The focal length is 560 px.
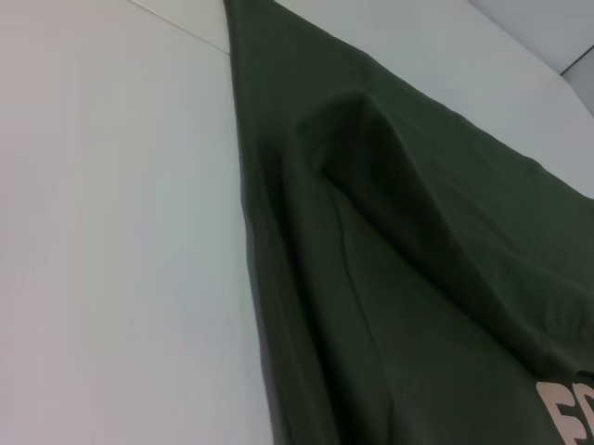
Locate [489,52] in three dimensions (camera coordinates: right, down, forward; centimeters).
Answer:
(28.4, -24.8, 81.5)

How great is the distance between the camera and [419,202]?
306 mm

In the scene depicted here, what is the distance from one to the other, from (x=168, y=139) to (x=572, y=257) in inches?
14.80

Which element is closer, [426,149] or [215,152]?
[215,152]

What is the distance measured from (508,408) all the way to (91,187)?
22.2 cm

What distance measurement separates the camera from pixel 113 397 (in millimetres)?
167

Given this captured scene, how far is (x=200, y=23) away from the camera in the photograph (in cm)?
34.3

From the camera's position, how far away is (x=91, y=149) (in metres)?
0.222

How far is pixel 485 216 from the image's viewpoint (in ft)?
1.377

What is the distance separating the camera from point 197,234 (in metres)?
0.229

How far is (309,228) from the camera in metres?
0.270

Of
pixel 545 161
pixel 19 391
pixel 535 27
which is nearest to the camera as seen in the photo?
pixel 19 391

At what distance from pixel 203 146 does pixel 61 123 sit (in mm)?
67

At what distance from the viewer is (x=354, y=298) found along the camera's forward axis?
262mm

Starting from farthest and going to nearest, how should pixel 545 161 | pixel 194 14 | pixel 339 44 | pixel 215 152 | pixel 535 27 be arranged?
pixel 535 27
pixel 545 161
pixel 339 44
pixel 194 14
pixel 215 152

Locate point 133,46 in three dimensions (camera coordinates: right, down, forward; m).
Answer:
(-0.078, -0.089, 0.283)

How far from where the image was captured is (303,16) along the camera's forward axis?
0.454 meters

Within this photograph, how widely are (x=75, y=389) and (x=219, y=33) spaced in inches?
9.84

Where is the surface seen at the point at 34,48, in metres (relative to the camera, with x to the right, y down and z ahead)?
(-0.107, -0.074, 0.239)

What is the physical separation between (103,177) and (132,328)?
6.5cm

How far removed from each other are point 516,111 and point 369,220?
18.53 inches

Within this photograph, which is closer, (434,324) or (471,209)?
(434,324)

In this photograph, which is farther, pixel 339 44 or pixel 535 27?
pixel 535 27
